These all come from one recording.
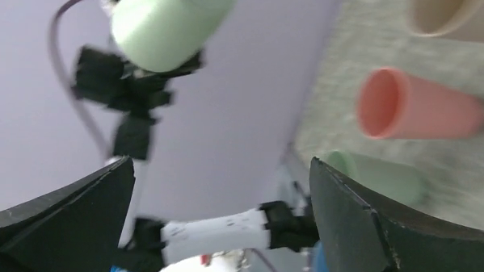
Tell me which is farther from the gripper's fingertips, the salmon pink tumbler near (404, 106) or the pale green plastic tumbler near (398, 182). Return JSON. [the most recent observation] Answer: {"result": "pale green plastic tumbler"}
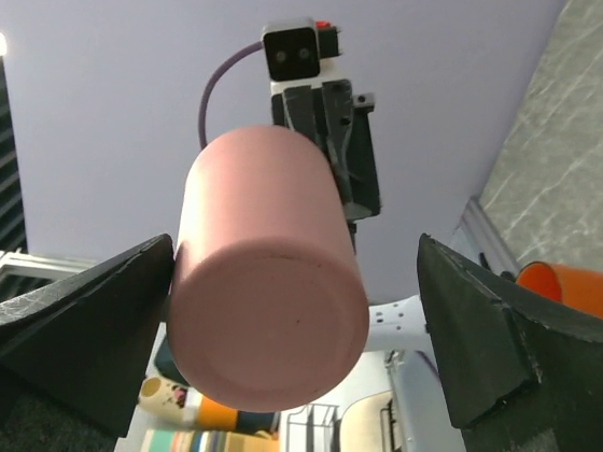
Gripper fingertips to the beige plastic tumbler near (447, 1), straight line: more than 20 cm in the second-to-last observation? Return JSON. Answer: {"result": true}
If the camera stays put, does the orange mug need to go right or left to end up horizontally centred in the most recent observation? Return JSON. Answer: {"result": "left"}
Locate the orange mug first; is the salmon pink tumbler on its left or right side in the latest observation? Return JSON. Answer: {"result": "left"}
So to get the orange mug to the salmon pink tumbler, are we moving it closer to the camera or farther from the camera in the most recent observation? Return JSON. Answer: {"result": "closer"}
